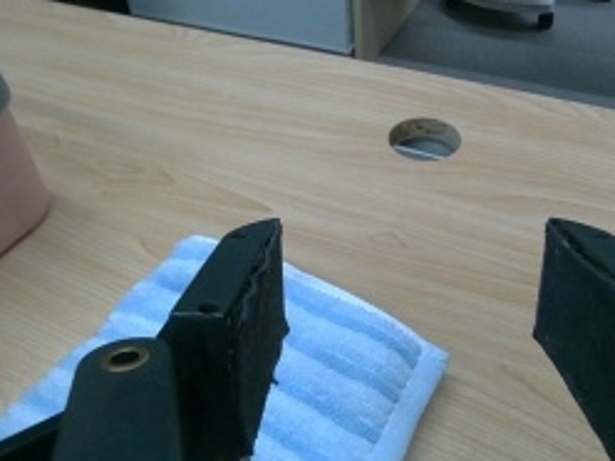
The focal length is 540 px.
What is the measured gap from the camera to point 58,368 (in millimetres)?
239

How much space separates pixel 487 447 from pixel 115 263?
212mm

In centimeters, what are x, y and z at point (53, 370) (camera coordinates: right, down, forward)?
(-10.6, 5.9, 23.9)

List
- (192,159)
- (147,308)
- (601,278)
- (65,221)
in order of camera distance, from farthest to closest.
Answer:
(192,159)
(65,221)
(147,308)
(601,278)

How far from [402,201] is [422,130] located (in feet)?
0.249

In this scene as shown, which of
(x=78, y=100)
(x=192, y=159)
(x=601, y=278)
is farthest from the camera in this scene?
(x=78, y=100)

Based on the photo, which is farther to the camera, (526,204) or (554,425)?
(526,204)

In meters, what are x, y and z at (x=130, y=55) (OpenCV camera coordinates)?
(-0.151, -0.151, 0.481)

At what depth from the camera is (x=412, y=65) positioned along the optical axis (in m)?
1.542

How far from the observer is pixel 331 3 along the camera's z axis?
4.643 ft

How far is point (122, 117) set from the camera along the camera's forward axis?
0.411 metres

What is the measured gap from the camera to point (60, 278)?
0.995 ft

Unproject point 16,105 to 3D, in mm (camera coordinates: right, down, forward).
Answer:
(-220, -96, 435)

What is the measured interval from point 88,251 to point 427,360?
20.0 centimetres

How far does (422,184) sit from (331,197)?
0.057 m

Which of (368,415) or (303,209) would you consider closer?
(368,415)

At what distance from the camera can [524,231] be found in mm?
293

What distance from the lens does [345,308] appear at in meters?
0.240

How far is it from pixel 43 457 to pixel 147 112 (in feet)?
1.231

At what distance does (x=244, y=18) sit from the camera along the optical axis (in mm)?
1546

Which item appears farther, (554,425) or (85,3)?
(85,3)

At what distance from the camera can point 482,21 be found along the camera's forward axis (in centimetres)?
169.9
